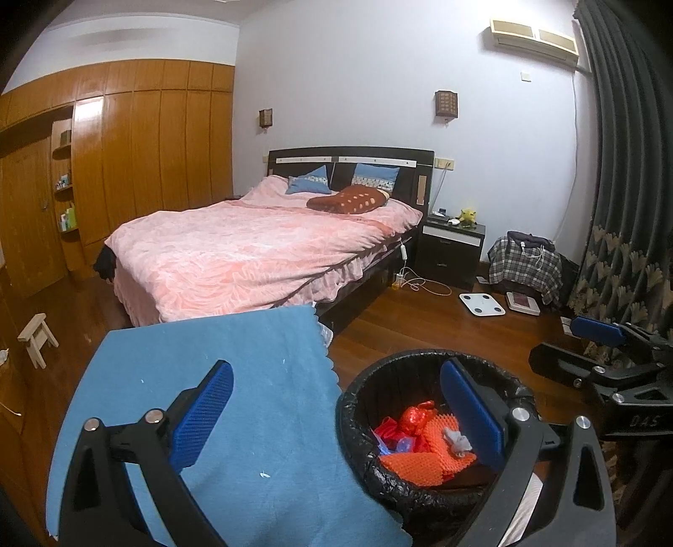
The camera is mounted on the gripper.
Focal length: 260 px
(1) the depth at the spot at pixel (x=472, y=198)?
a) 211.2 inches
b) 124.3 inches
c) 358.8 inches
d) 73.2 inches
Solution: d) 73.2 inches
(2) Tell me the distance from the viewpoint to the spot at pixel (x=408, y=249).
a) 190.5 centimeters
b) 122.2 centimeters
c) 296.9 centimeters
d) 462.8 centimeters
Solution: a) 190.5 centimeters
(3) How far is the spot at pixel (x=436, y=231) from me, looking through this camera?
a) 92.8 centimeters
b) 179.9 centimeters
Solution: b) 179.9 centimeters
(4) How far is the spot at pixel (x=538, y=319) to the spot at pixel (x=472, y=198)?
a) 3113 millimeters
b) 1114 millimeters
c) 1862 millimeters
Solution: b) 1114 millimeters
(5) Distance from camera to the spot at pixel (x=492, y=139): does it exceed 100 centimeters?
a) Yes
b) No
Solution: a) Yes
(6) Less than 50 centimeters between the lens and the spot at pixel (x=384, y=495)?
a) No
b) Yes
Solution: b) Yes
